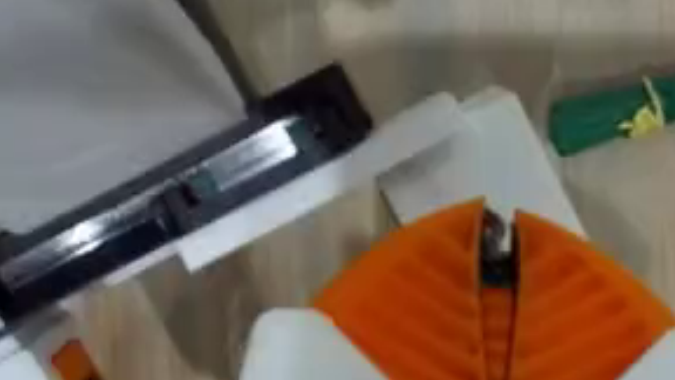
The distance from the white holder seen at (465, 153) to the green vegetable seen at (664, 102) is 7.1 in.
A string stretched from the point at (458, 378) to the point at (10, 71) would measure 3.6 in.
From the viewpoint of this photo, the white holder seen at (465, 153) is 8.2 in away.
